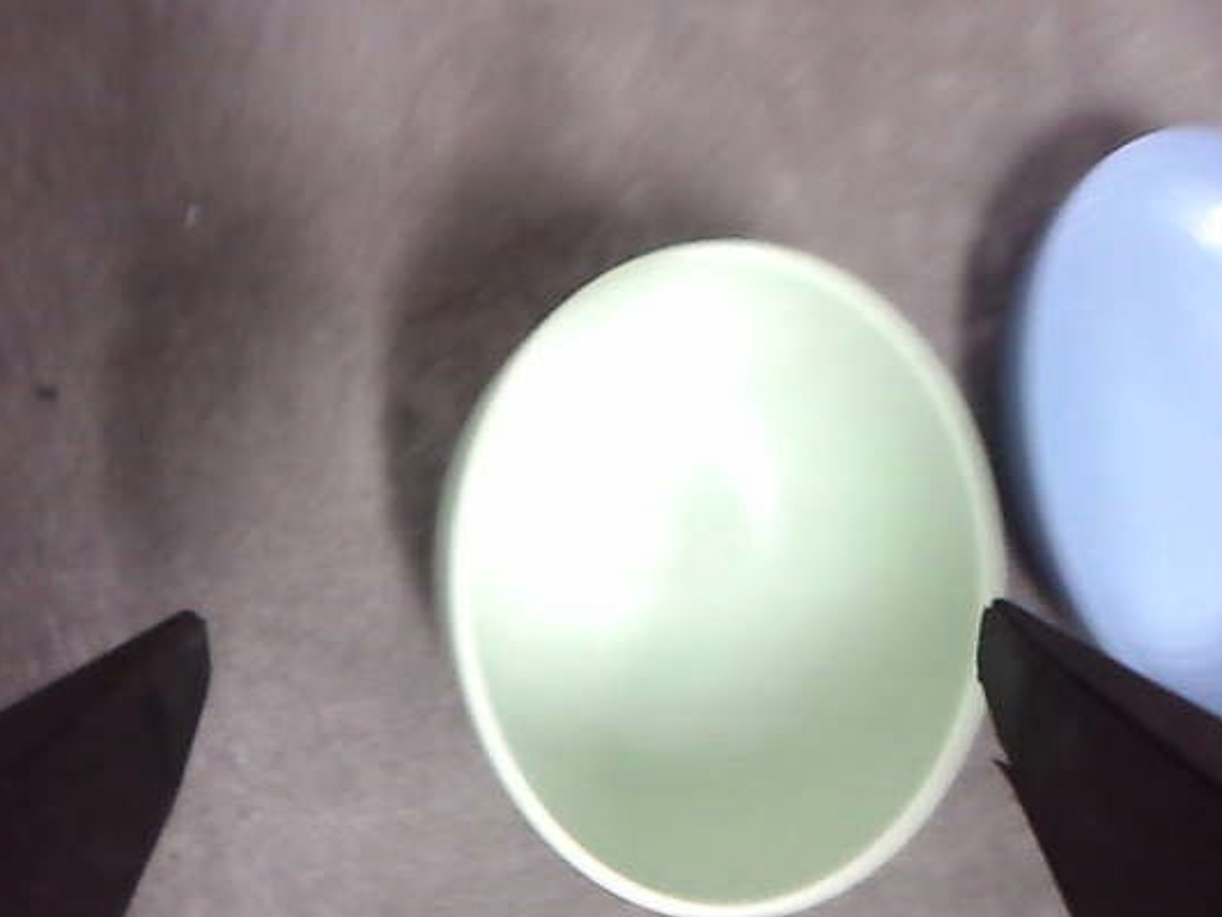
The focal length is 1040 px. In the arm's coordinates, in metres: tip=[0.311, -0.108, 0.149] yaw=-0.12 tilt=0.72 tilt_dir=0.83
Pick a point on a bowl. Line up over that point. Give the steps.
Bowl: pixel (720, 566)
Where the gripper would land: (345, 624)
Offset right in the picture ≈ 0.094 m
Offset up in the picture ≈ 0.013 m
Picture right, in the arm's axes = (cos(yaw), sin(yaw)) = (cos(-0.12), sin(-0.12)) = (0.993, -0.120)
Picture up, in the arm's axes = (-sin(yaw), cos(yaw)) = (0.120, 0.993)
Move = offset right × picture right + offset up × picture up = 0.094 × (0.993, -0.120) + 0.013 × (0.120, 0.993) = (0.095, 0.002) m
New position = tip + move = (0.311, -0.108) + (0.095, 0.002) = (0.406, -0.106) m
Distance to move = √(0.095² + 0.002²) = 0.095 m
Already lined up (within 0.02 m)? 0.095 ≥ 0.02, so no
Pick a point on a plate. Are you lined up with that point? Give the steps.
Plate: pixel (1170, 419)
Where the gripper would land: (345, 624)
Offset right in the picture ≈ 0.276 m
Offset up in the picture ≈ 0.066 m
Picture right, in the arm's axes = (cos(yaw), sin(yaw)) = (cos(-0.12), sin(-0.12)) = (0.993, -0.120)
Picture up, in the arm's axes = (-sin(yaw), cos(yaw)) = (0.120, 0.993)
Move = offset right × picture right + offset up × picture up = 0.276 × (0.993, -0.120) + 0.066 × (0.120, 0.993) = (0.282, 0.032) m
New position = tip + move = (0.311, -0.108) + (0.282, 0.032) = (0.593, -0.076) m
Distance to move = √(0.282² + 0.032²) = 0.284 m
Lined up (within 0.02 m)? 0.284 ≥ 0.02, so no
